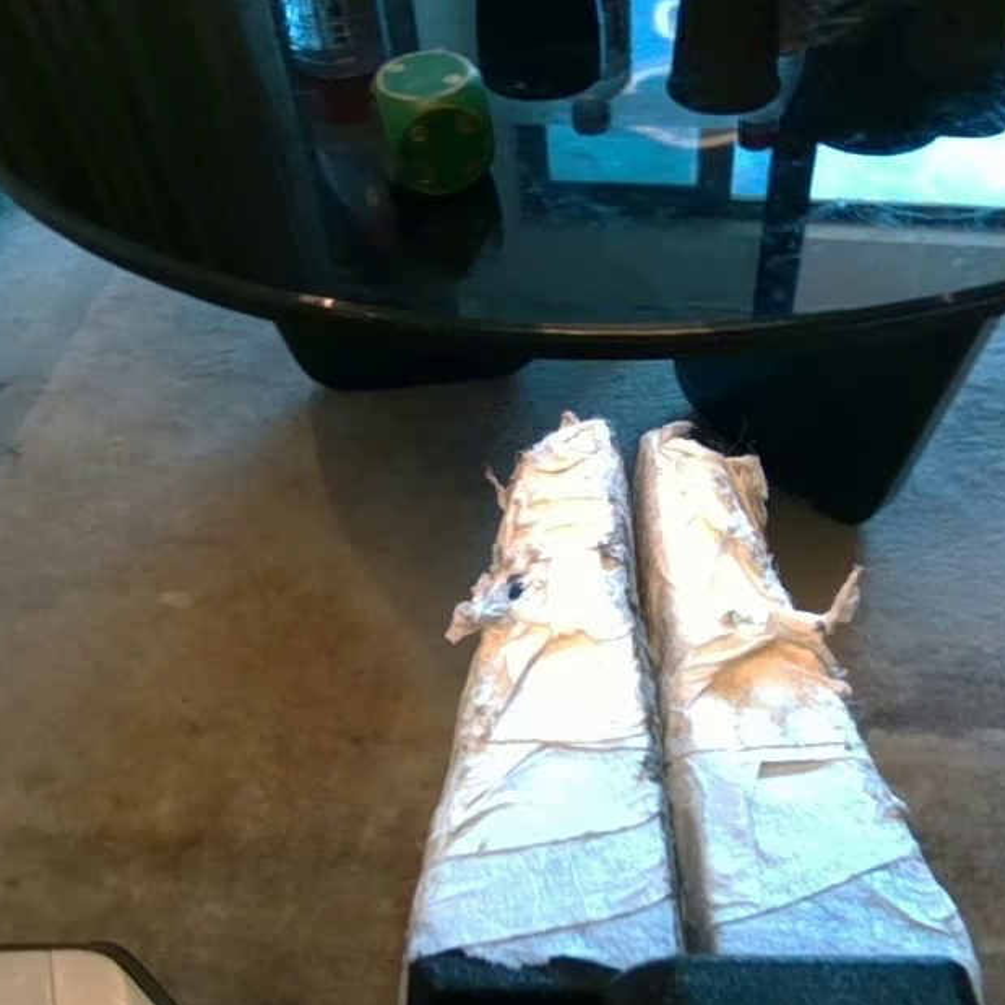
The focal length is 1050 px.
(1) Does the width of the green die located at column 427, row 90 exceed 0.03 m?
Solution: Yes
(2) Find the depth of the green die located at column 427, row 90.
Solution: 479 mm
